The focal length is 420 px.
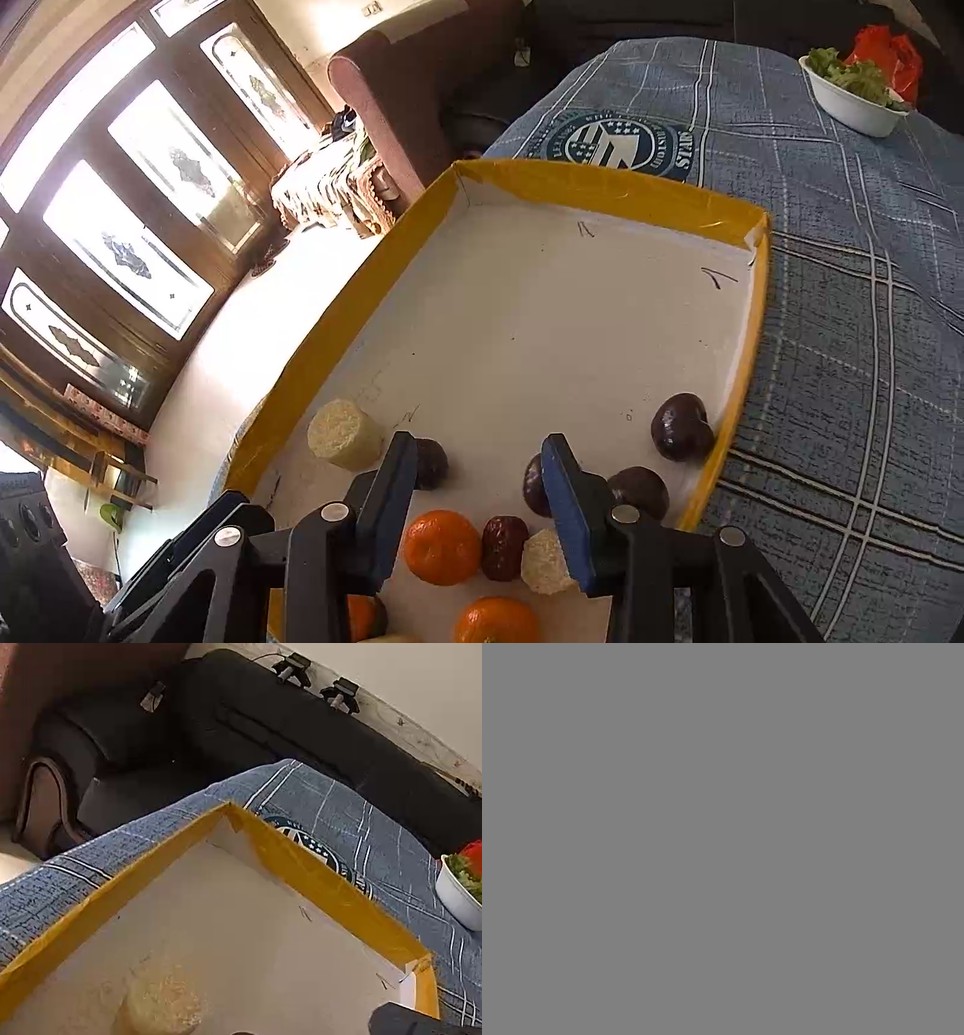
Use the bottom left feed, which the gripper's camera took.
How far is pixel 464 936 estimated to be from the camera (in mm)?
540

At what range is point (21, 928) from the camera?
0.191 meters

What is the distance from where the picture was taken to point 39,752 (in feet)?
4.103

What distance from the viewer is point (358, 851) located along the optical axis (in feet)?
1.838

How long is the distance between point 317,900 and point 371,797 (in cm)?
125.6

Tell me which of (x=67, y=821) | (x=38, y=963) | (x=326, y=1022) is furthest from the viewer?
(x=67, y=821)

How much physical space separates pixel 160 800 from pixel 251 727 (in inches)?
20.45

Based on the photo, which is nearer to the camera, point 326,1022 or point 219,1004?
point 219,1004

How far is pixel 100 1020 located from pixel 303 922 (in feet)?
0.661

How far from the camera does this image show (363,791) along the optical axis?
1.523 metres

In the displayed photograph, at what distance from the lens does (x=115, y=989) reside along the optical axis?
19.1 cm

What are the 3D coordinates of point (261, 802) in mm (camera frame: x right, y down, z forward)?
(25, -44, 502)

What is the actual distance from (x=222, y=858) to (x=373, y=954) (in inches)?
6.24

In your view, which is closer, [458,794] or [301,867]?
[301,867]

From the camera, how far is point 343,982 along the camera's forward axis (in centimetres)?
30.0

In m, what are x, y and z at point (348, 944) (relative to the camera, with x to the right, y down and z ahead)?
(0.094, 0.088, 0.348)

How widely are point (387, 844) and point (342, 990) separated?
1.392ft

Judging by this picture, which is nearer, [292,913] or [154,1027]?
[154,1027]

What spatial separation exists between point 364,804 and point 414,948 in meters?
0.452

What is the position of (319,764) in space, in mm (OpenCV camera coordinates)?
(292, -285, 1543)

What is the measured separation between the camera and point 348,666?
5.437ft

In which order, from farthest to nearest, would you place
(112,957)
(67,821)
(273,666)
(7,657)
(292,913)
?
(273,666), (67,821), (7,657), (292,913), (112,957)

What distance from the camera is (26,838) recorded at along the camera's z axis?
1369mm
